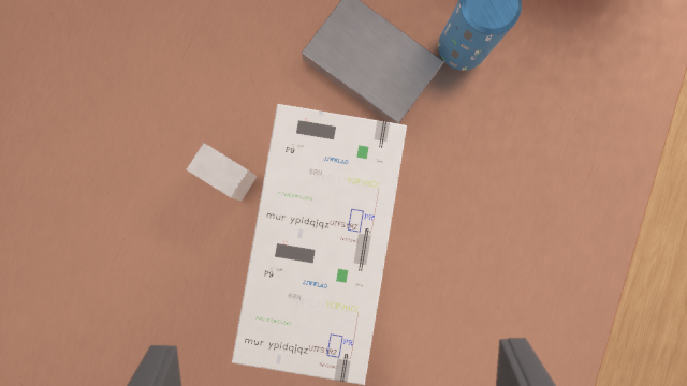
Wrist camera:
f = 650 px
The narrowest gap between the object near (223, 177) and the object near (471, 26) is 23 centimetres.
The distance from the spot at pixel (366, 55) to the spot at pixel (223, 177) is 19 centimetres.
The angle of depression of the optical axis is 87 degrees.
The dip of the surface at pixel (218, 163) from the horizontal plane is 0 degrees.
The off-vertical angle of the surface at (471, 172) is 90 degrees.
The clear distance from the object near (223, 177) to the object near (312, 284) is 4 centimetres.
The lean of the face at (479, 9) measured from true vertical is 90 degrees.
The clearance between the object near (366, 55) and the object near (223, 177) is 13 centimetres.
